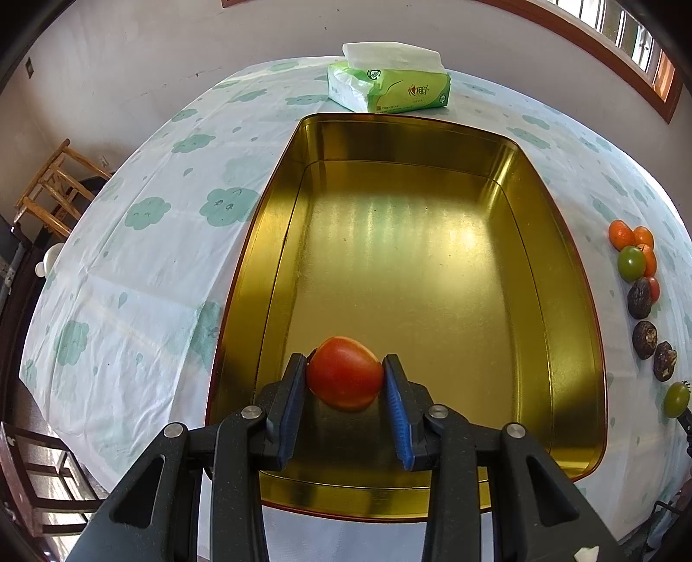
To grasp the red tomato at (344,373), the gripper must open about 0.033 m.
